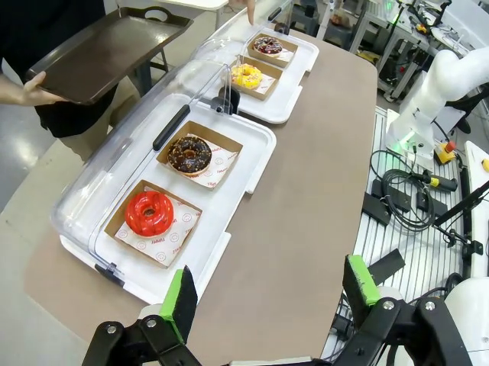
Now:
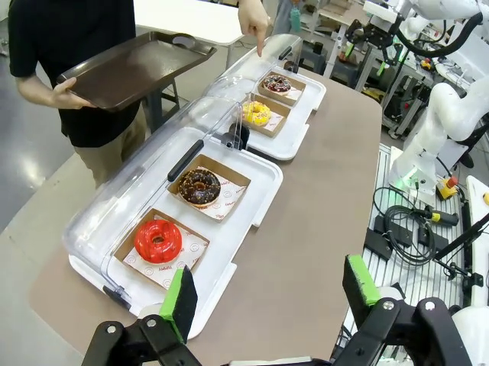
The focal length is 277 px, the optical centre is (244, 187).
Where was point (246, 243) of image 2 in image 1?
[240, 211]
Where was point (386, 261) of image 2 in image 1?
[384, 227]
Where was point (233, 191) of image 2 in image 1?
[225, 157]
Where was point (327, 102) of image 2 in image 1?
[320, 64]
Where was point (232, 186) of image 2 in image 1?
[224, 152]
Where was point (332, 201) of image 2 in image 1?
[328, 165]
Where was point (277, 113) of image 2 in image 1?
[269, 75]
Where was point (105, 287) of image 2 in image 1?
[96, 265]
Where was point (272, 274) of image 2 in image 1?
[268, 242]
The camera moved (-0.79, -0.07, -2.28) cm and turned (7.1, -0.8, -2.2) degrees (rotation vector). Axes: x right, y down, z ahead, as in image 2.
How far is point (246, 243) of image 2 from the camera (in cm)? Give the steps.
In image 1: (240, 211)
Lens distortion: small
With the camera's turn undone = (240, 211) rotated by (-7.1, 0.8, 2.2) degrees = (242, 246)
Disparity in x = 242 − 246 = -4 px, too small to triangulate
Estimated depth ≈ 57.2 cm
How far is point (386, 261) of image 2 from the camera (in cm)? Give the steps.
In image 1: (384, 227)
Lens distortion: too large to triangulate
Estimated depth ≈ 75.0 cm
